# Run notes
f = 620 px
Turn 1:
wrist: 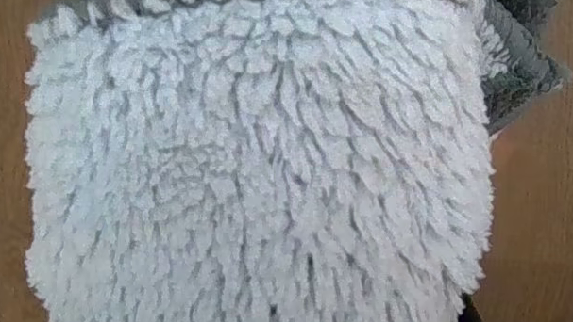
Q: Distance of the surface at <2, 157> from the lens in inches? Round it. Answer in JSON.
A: {"value_in": 19}
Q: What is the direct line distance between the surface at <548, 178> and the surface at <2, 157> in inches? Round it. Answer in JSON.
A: {"value_in": 17}
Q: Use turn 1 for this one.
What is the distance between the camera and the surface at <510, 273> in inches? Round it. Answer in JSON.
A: {"value_in": 20}
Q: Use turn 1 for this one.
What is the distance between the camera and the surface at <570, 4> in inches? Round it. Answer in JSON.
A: {"value_in": 17}
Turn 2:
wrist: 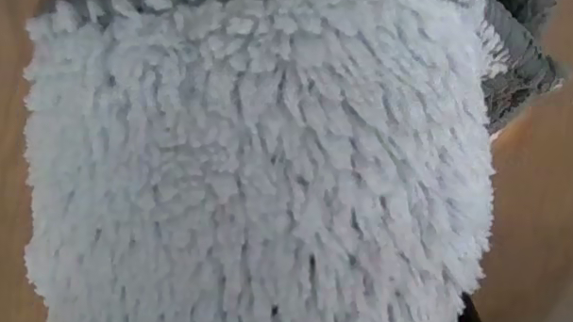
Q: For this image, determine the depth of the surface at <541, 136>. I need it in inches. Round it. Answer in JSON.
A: {"value_in": 15}
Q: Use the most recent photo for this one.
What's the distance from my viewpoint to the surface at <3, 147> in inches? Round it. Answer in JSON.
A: {"value_in": 15}
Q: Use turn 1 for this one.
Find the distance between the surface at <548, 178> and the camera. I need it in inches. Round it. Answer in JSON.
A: {"value_in": 19}
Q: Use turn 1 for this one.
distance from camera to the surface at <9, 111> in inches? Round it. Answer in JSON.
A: {"value_in": 18}
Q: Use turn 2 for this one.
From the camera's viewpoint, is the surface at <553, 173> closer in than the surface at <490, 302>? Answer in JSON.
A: {"value": true}
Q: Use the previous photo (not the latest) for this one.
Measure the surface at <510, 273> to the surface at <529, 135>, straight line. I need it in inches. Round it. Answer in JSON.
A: {"value_in": 5}
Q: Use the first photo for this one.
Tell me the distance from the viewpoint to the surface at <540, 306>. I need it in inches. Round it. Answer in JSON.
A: {"value_in": 20}
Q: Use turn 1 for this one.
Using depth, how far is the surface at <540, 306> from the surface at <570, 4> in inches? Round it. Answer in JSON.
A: {"value_in": 10}
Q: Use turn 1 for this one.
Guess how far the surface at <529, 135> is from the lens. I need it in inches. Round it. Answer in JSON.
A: {"value_in": 18}
